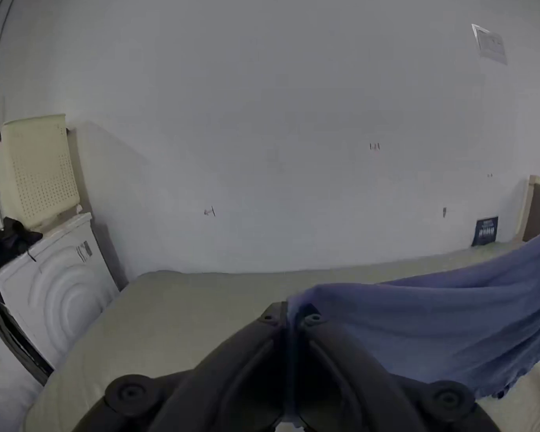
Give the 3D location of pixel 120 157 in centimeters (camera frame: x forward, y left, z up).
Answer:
(70.9, 56.9, 21.4)

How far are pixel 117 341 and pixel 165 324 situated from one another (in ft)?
0.629

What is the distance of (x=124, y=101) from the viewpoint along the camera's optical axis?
25.34 inches

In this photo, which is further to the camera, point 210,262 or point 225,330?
point 210,262

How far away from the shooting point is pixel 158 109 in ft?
2.237

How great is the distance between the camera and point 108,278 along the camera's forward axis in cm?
85.0

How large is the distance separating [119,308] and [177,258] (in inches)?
13.19

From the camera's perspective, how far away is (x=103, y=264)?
2.704ft

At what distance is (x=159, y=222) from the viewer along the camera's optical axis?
81.8 cm

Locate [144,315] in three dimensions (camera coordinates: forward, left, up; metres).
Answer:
(0.684, 0.463, -0.356)

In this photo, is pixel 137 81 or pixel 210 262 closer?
pixel 137 81

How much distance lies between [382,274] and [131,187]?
983 mm

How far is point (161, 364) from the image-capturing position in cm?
48.3

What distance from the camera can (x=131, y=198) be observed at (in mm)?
767

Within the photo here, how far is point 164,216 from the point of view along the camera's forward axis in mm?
812

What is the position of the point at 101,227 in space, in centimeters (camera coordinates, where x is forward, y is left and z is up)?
(77.1, 70.6, -5.1)

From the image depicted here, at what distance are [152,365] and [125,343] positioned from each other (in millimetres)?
163

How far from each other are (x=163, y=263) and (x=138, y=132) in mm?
534

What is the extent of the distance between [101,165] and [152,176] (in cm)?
23.0

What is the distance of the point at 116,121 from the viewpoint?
66.2cm
